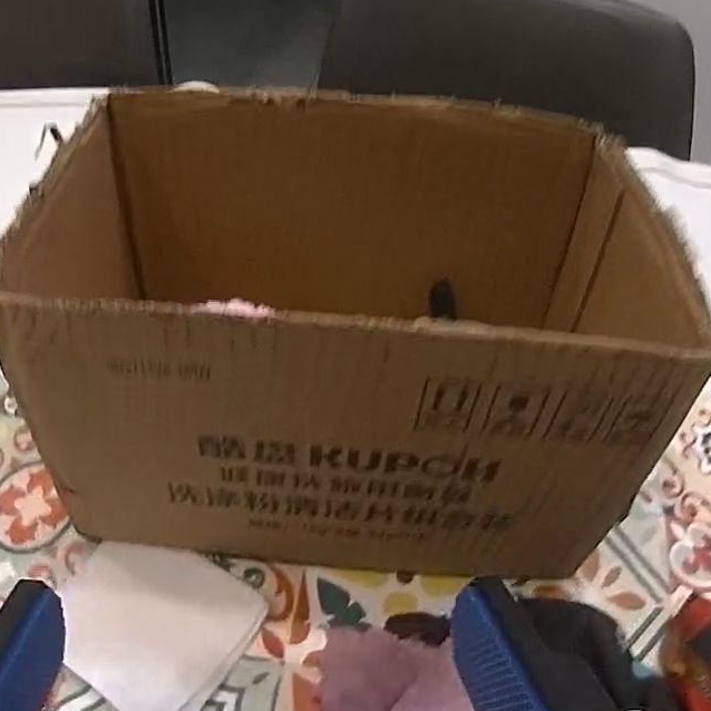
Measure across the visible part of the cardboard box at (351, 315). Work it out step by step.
Real size ≈ 20.2 cm
Opposite edges: (333, 564), (368, 99)
Size in the image = √((368 - 333)² + (564 - 99)²) = 466 px
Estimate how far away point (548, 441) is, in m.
0.208
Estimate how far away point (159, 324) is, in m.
0.192
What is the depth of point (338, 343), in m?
0.188
